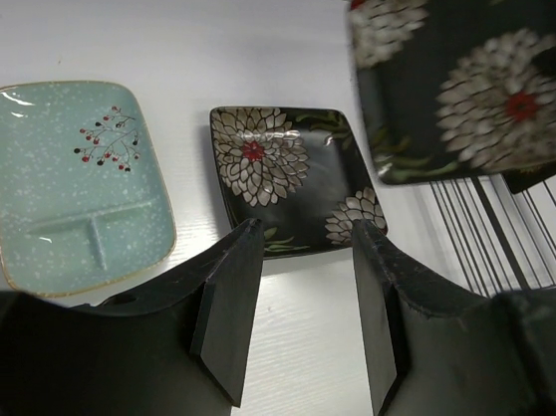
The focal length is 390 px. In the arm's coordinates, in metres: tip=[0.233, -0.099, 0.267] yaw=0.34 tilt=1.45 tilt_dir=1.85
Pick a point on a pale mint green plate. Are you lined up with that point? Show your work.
Pale mint green plate: at (87, 216)
Where the gripper would land if lowered vertically: (203, 335)
Offset right in the picture: about -0.118 m
Offset up in the picture: about 0.094 m
Picture right, in the arm's axes = (cos(yaw), sin(yaw)) = (cos(0.34), sin(0.34)) = (0.943, 0.333)
Picture up, in the arm's axes = (-sin(yaw), cos(yaw)) = (-0.333, 0.943)
Move = offset right * picture right + offset up * picture up = -0.118 * (0.943, 0.333) + 0.094 * (-0.333, 0.943) = (-0.143, 0.049) m
New position = tip + move = (0.233, -0.099) + (-0.143, 0.049) = (0.090, -0.050) m
Distance to move = sqrt((-0.143)^2 + 0.049^2) = 0.151 m
Lined up (within 0.02 m)? 0.151 >= 0.02, so no
